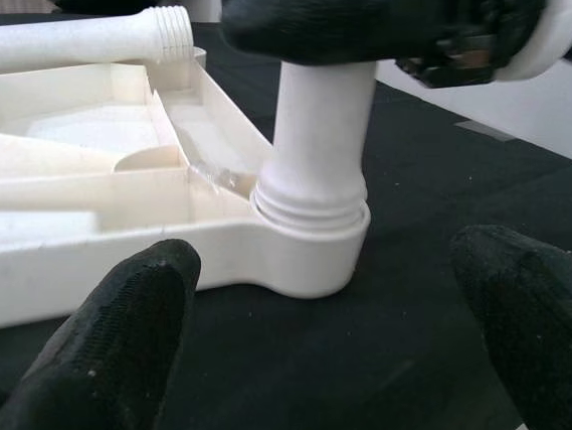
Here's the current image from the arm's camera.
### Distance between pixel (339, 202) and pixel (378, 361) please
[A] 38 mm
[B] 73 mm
[B] 73 mm

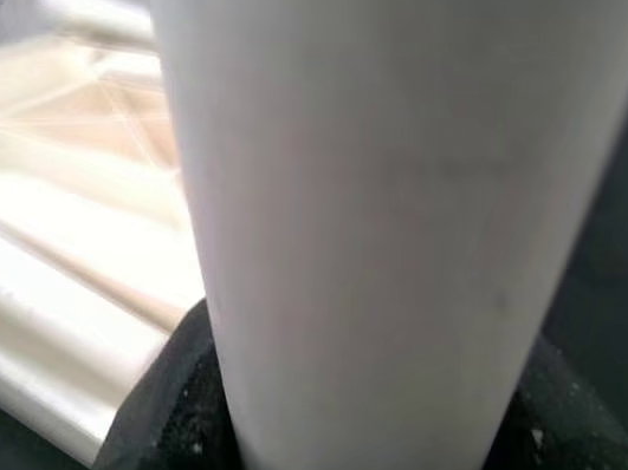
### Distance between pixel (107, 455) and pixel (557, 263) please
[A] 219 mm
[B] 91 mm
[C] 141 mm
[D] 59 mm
[D] 59 mm

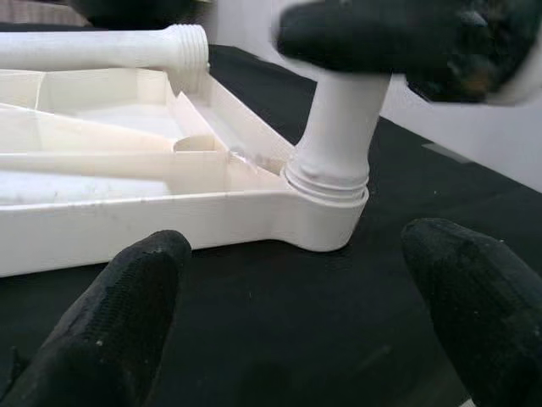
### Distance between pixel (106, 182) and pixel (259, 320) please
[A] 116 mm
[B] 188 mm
[A] 116 mm

